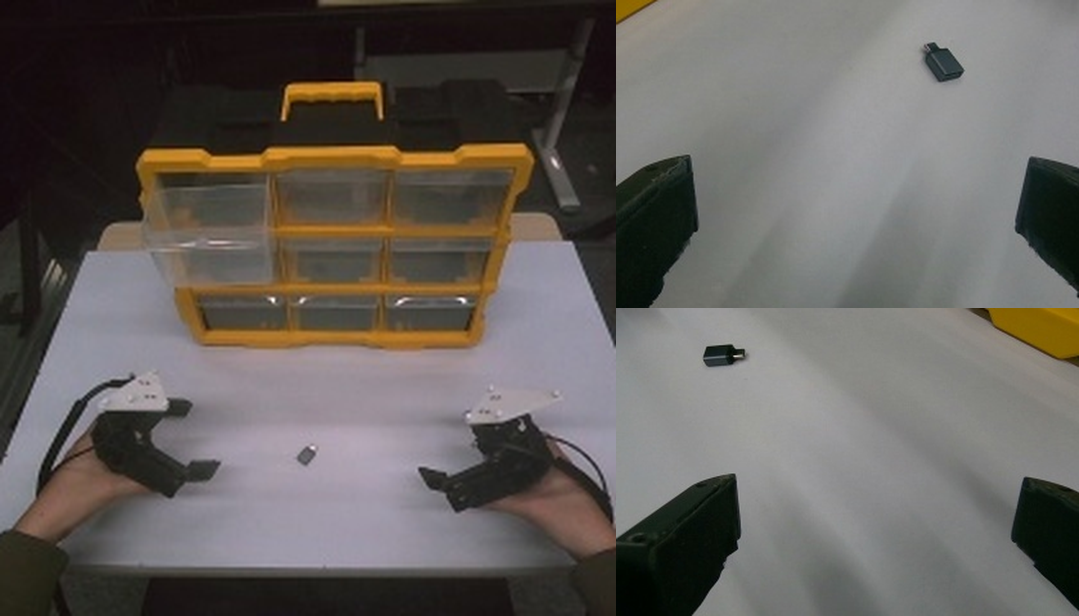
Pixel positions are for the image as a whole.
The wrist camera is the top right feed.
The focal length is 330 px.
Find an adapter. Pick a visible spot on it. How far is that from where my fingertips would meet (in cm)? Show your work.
Where the fingertips would meet: pixel (856, 164), depth ≈ 11.2 cm
Adapter: pixel (944, 66), depth ≈ 18.2 cm
Ahead = object depth - fingertip depth = 18.2 - 11.2 = 7.0 cm
Right of the fingertips ≈ 5.6 cm
Down from the fingertips ≈ -5.1 cm
Distance = √(ahead² + right² + down²) = √(7.0² + 5.6² + (-5.1)²) = 10.3 cm
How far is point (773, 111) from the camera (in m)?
0.161
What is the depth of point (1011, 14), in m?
0.229
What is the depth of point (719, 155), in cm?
14.5
